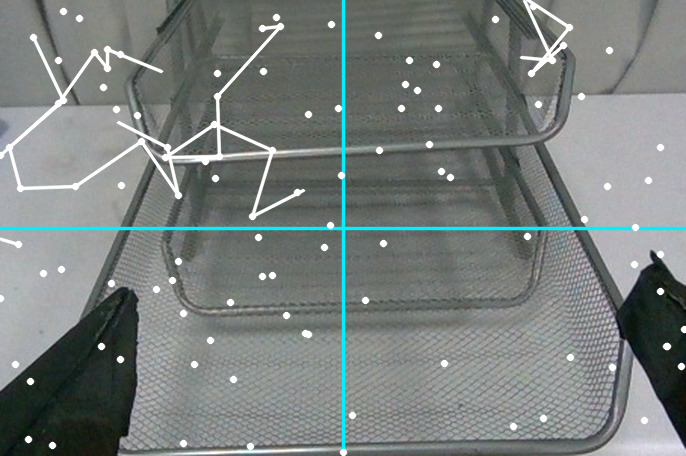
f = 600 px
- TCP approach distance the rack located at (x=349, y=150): 21.9 centimetres.
